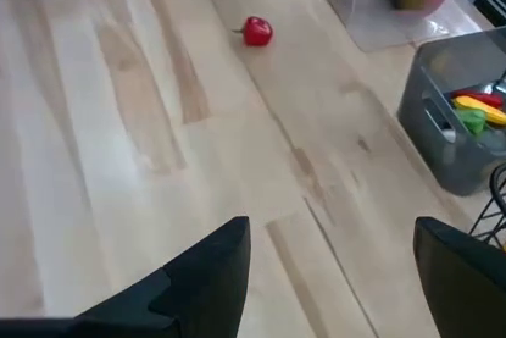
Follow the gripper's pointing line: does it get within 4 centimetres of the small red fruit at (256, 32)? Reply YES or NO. NO
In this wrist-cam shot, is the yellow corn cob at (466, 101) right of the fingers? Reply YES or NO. YES
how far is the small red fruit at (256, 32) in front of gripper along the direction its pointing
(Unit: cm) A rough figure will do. 38
